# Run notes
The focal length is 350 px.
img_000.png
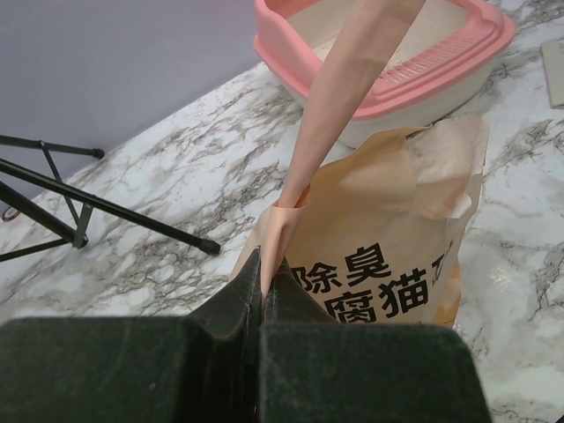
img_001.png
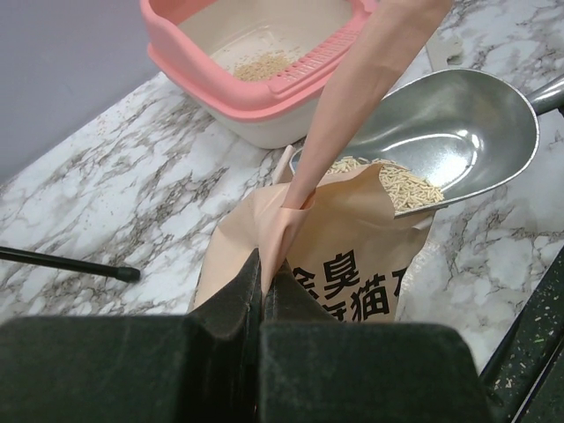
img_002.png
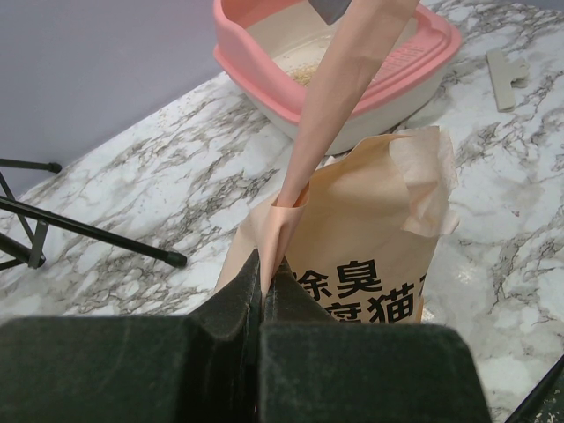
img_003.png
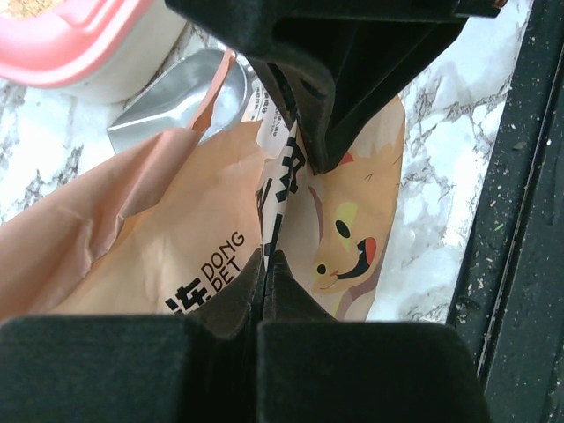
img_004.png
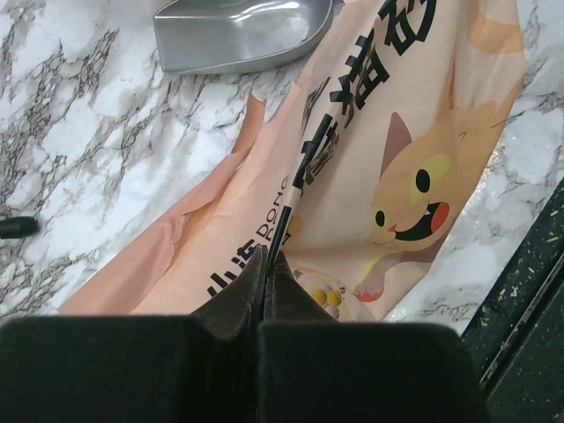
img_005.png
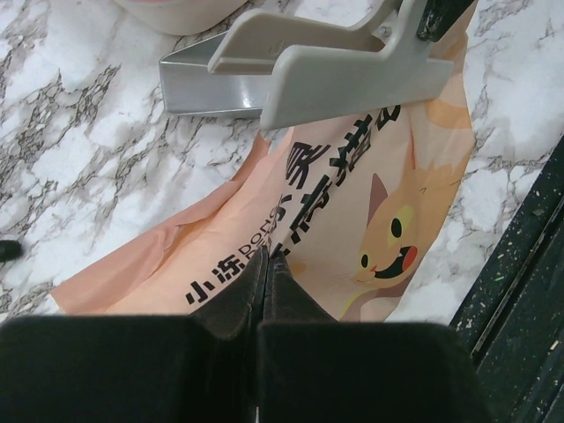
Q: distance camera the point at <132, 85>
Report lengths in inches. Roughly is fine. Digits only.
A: 13
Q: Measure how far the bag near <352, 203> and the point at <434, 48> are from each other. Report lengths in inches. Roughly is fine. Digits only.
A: 3
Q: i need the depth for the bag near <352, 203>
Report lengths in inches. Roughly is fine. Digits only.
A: 6
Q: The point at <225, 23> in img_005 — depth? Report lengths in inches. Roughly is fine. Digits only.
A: 13
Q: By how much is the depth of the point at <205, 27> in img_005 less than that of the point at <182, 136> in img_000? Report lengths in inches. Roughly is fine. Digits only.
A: 13
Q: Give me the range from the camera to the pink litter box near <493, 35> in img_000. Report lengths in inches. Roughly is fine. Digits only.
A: 16
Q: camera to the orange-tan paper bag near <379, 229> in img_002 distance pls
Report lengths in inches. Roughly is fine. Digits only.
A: 6
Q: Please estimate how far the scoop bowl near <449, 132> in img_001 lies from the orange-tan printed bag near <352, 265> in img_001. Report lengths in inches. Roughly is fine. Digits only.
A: 5
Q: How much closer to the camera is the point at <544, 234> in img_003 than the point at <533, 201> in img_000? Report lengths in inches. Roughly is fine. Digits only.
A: 5
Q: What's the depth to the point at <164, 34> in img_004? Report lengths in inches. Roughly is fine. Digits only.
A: 11
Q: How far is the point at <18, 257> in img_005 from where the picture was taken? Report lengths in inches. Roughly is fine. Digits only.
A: 12
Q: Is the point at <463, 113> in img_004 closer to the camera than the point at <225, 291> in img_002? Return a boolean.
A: False
